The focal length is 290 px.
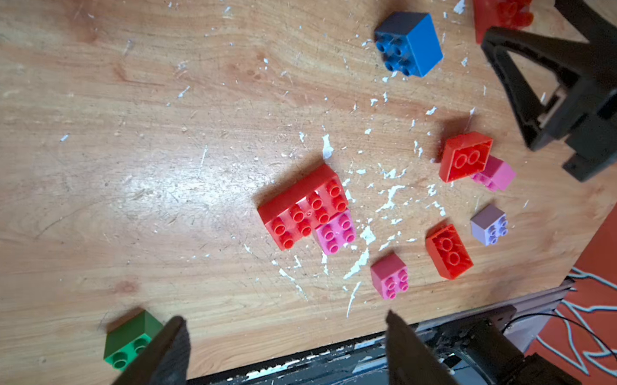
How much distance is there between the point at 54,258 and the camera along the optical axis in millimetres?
170

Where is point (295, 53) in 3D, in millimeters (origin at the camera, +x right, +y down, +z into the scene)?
(-9, -82, 177)

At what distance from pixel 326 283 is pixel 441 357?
1.084 feet

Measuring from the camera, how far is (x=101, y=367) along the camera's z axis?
0.743ft

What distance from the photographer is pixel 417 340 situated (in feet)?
0.287

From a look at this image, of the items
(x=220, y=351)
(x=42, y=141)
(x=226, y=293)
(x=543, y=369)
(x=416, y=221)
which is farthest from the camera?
(x=543, y=369)

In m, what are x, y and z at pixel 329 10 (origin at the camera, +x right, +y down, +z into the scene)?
(0.013, -0.106, 0.173)

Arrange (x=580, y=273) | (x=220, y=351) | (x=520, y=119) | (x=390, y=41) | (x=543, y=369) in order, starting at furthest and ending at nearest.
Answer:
(x=580, y=273), (x=543, y=369), (x=220, y=351), (x=520, y=119), (x=390, y=41)

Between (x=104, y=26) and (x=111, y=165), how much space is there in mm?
71

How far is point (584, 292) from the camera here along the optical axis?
0.667m

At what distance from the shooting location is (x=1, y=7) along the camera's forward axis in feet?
0.354

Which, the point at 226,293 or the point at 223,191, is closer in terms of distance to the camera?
the point at 223,191

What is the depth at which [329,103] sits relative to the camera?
20.5 cm

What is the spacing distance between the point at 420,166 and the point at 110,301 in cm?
27.5

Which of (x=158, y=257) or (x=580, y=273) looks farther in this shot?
(x=580, y=273)

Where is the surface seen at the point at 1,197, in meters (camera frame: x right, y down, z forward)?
(-0.165, 0.003, 0.142)

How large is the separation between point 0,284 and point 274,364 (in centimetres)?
25.6

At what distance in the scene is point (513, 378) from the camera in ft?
1.587

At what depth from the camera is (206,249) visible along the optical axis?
218mm

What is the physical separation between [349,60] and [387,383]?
470 millimetres

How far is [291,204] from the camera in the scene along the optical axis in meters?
0.211

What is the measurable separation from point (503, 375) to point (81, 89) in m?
0.622

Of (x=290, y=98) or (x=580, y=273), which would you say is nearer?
(x=290, y=98)
